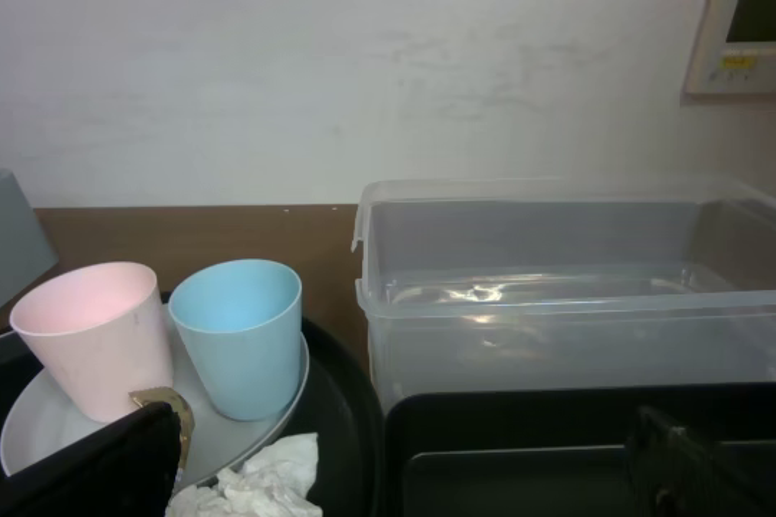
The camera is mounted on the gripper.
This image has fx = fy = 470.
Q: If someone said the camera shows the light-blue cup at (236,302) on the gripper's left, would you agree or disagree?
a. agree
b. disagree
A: a
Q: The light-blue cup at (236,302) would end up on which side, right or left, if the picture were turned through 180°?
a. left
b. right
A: b
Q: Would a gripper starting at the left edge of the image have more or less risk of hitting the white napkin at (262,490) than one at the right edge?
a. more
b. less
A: a
